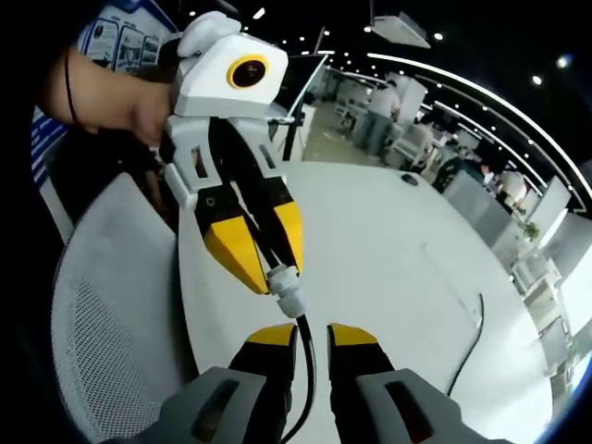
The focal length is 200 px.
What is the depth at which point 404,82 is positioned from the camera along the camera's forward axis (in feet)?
10.72

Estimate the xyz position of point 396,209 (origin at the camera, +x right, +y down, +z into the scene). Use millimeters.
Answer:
(306, -70, 602)

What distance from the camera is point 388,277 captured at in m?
0.38

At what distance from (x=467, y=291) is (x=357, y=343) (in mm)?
575

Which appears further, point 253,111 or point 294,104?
point 294,104

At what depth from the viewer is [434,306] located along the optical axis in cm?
34.5

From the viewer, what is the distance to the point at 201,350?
197 millimetres

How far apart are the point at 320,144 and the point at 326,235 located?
3061mm

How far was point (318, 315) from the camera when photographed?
0.28 meters

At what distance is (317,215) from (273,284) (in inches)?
14.34

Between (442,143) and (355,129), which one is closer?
(442,143)

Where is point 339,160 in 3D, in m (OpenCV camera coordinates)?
(0.535, -1.063, 2.812)

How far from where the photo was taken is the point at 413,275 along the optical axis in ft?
1.31

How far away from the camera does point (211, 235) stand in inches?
3.86

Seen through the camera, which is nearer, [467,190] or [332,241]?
[332,241]

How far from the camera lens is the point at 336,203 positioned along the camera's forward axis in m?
0.52

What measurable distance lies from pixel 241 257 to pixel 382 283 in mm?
335
